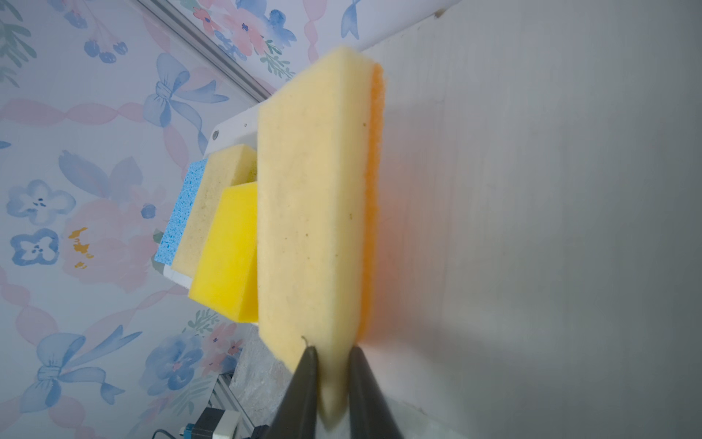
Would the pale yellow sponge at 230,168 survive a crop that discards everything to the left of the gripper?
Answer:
No
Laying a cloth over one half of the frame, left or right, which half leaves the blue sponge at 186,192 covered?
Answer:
Left
